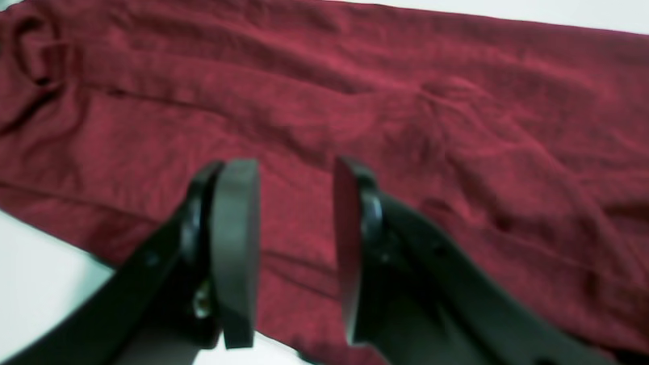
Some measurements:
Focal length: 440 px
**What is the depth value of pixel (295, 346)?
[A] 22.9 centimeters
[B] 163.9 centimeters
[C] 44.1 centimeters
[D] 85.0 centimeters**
A

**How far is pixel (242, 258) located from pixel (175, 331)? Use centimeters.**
1.8 centimeters

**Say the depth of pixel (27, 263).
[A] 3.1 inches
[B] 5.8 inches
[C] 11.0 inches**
C

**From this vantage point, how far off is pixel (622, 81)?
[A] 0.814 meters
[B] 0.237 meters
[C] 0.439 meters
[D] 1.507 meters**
B

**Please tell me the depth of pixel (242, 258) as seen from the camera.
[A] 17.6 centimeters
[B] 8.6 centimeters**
B

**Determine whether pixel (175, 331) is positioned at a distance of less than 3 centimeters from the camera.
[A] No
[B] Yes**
A

